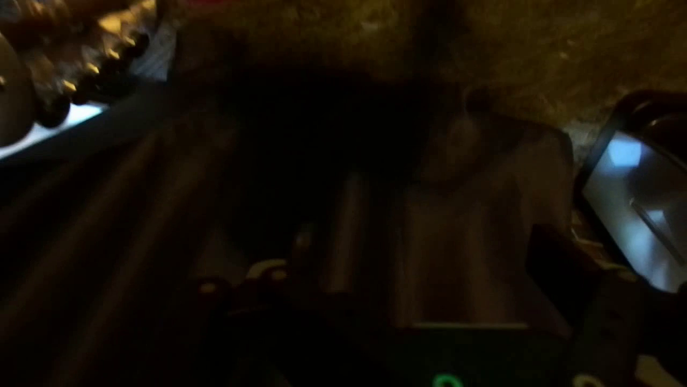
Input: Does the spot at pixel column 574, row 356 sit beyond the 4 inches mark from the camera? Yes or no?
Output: no
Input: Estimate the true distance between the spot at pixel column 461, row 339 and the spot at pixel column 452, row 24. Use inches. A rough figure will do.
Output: They're about 25 inches apart.
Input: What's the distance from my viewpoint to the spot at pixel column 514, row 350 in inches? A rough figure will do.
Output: I'd estimate 3 inches.
